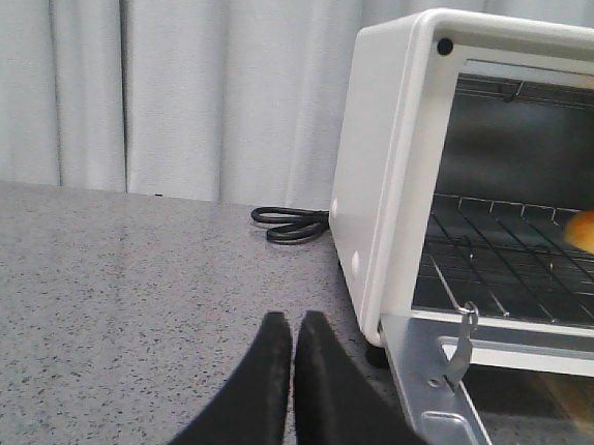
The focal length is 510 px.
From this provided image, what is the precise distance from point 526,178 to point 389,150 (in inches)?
11.12

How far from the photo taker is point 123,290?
0.378 meters

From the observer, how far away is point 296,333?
31.6 centimetres

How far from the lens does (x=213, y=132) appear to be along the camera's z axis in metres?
0.583

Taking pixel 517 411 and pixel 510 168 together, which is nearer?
pixel 517 411

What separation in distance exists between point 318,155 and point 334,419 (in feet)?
1.745

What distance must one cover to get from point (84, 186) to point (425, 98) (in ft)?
1.553

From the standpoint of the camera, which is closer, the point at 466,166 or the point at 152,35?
the point at 466,166

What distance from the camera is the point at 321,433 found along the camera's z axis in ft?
0.227

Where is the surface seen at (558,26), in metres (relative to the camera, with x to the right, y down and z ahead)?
(0.120, -0.090, 0.235)

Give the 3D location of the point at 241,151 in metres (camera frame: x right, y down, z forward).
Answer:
(-0.066, -0.084, 0.602)

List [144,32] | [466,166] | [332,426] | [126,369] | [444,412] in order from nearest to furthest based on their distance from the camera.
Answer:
[332,426], [444,412], [126,369], [466,166], [144,32]

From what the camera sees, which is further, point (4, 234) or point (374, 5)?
point (374, 5)

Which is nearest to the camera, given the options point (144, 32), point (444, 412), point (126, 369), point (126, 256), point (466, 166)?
point (444, 412)

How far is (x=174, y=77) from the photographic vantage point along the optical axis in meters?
0.557

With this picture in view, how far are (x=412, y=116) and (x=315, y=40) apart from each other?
1.100ft

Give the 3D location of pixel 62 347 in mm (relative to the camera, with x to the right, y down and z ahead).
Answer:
(-137, 73, 304)

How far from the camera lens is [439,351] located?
0.885ft

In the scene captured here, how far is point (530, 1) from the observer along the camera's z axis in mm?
568

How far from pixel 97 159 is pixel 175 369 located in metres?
0.366

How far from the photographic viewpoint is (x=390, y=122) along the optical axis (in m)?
0.267

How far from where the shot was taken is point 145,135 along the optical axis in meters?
0.577
